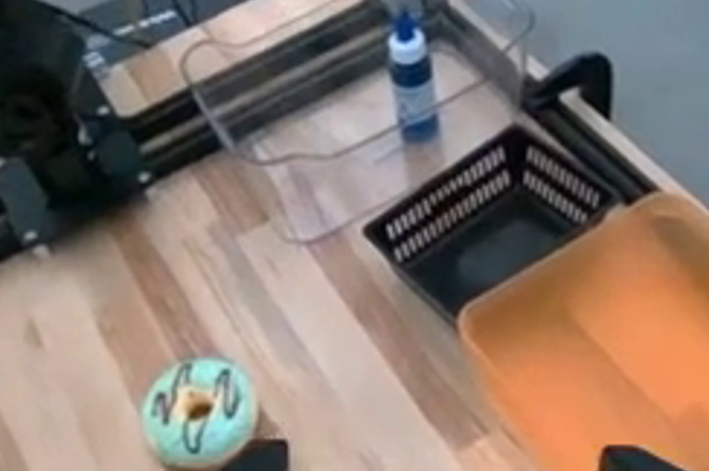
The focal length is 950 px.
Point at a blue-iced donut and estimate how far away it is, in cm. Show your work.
Pixel: (199, 414)
Opposite edges: (143, 412), (257, 412)
Size in pixels = 257 - 143 = 114 px
Physical size ≈ 8.1 cm
Depth = focal length × physical size / size in pixels = 950 × 8.1 / 114 = 67.5 cm
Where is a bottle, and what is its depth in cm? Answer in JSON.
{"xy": [411, 68], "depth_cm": 74.6}
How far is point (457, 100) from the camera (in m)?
0.836
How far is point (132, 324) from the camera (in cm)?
75.2
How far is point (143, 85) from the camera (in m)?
0.919
